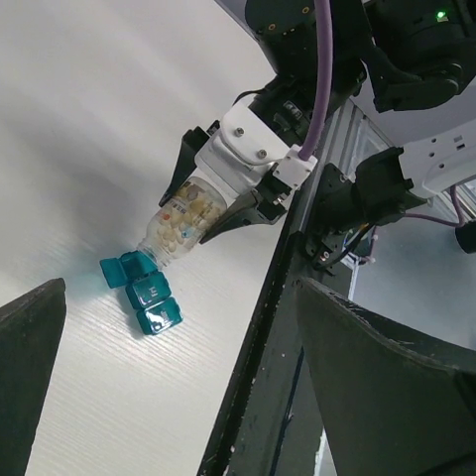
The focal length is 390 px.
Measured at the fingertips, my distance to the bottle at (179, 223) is 8.7 inches.
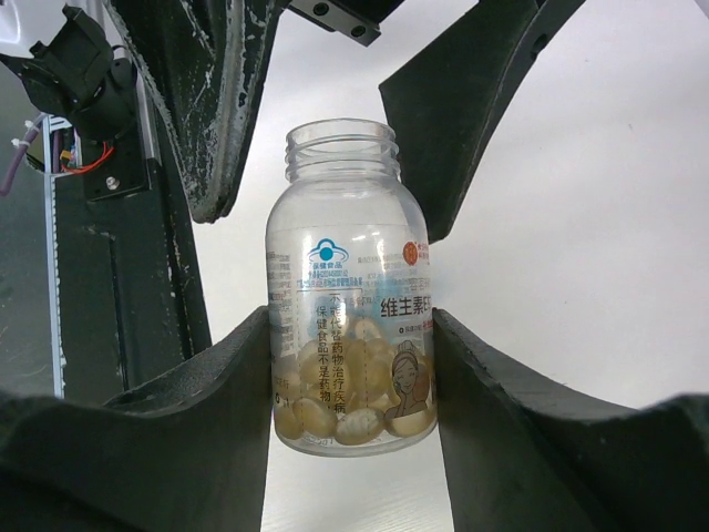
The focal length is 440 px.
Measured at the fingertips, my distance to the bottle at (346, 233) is 1.7 inches.
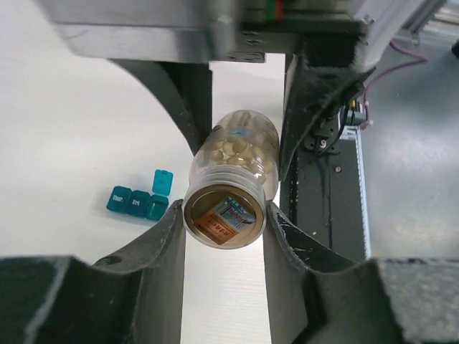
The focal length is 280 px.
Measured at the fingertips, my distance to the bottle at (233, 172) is 0.9 inches.
